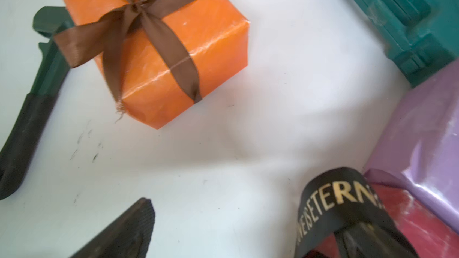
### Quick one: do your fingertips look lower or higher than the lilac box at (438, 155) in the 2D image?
lower

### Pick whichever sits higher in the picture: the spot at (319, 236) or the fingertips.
the fingertips

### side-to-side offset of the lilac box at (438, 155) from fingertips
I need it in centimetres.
right 14.6 cm

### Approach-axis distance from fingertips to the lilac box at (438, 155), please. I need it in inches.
approximately 1.7 in

